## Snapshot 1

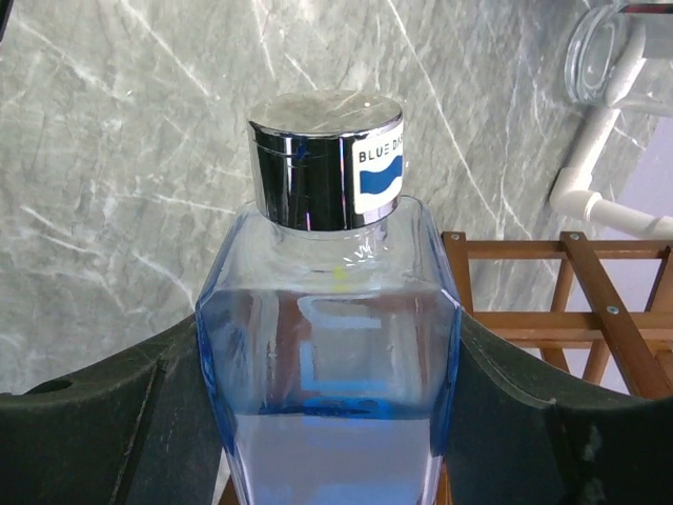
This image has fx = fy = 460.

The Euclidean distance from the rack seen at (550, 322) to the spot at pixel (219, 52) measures 26.6 centimeters.
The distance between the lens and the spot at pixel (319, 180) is 9.6 centimeters.
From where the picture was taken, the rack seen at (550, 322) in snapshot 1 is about 30.7 centimeters away.
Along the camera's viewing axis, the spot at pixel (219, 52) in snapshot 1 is 23.7 centimeters out.
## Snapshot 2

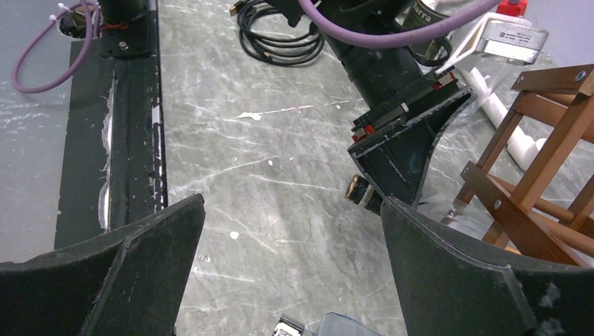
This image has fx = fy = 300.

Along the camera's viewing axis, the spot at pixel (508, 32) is 21.9 centimeters out.
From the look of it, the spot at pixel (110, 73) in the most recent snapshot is 45.2 centimeters from the camera.
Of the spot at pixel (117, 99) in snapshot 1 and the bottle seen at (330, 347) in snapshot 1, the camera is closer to the bottle seen at (330, 347) in snapshot 1.
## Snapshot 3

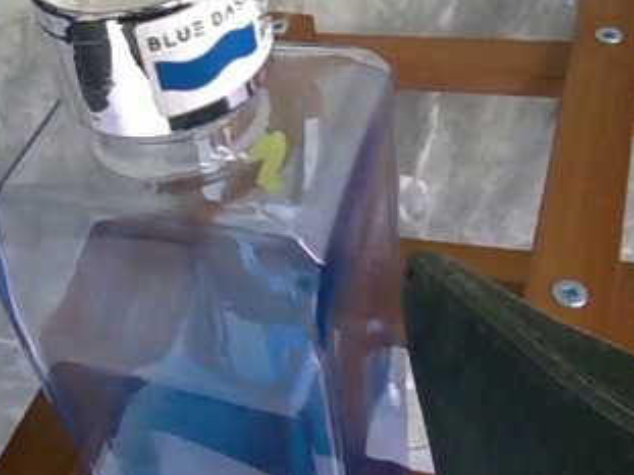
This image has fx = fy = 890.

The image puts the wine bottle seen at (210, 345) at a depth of 14.4 centimeters.
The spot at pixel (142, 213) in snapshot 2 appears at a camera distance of 36.1 centimeters.
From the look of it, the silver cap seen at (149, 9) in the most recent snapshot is 11.1 centimeters from the camera.
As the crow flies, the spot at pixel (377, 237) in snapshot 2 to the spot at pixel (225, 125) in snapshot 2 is 25.5 centimeters.
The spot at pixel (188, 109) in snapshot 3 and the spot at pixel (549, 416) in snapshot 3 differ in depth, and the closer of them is the spot at pixel (549, 416) in snapshot 3.
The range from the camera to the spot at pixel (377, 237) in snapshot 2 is 37.4 centimeters.
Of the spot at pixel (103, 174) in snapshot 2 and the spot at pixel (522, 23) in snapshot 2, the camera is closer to the spot at pixel (522, 23) in snapshot 2.
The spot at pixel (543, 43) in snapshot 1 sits 39.9 centimeters from the camera.
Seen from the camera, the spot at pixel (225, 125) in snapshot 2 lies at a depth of 43.2 centimeters.
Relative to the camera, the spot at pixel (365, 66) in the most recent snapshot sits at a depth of 15.6 centimeters.
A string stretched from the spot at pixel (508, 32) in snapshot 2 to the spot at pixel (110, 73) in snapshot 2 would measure 49.8 centimeters.
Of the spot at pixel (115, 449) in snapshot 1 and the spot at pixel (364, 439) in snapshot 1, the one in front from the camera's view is the spot at pixel (115, 449) in snapshot 1.
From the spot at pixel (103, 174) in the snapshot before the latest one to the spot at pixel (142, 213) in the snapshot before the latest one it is 7.4 centimeters.
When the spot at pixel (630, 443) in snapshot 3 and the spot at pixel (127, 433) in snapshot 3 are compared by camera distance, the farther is the spot at pixel (127, 433) in snapshot 3.
